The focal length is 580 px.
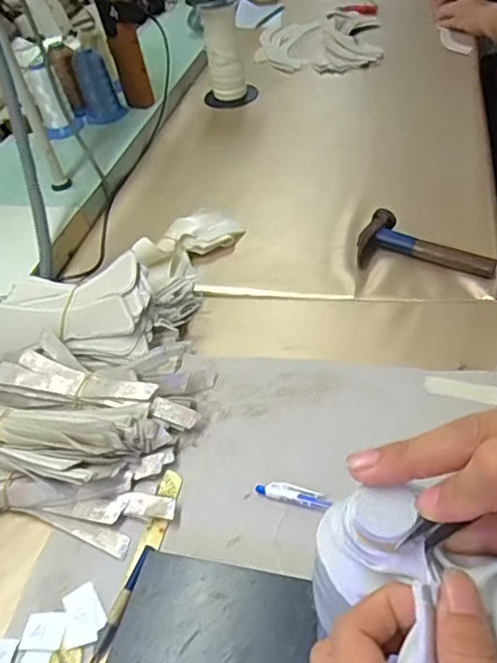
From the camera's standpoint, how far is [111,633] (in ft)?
1.376

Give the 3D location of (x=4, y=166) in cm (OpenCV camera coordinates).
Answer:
(-36.3, -24.5, 87.9)

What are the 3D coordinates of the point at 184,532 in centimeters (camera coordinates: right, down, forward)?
(-5.2, 16.4, 47.0)

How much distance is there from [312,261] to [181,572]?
399mm

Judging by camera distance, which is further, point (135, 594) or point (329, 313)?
point (329, 313)

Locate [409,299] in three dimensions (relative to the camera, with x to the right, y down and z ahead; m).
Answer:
(0.175, -0.034, 0.617)

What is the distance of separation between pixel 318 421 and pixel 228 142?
570 millimetres

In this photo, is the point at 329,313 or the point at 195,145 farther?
the point at 195,145

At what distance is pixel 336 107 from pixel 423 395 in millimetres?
642

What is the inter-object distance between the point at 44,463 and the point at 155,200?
1.535 ft

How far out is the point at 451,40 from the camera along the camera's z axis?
1081mm

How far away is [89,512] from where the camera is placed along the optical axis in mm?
488

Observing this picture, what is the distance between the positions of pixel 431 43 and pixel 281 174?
503 millimetres

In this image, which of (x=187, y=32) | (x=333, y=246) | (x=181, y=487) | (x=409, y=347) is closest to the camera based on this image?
(x=181, y=487)

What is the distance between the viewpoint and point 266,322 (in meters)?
0.634

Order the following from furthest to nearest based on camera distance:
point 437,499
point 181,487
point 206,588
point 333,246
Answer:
point 333,246, point 181,487, point 206,588, point 437,499

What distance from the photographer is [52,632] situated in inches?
16.93

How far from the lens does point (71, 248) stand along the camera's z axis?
0.773 metres

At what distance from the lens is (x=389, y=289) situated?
64.1 centimetres

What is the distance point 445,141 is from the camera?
0.863 meters

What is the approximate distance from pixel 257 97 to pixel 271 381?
2.133 feet

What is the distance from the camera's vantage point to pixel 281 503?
472mm

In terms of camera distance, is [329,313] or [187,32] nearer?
[329,313]
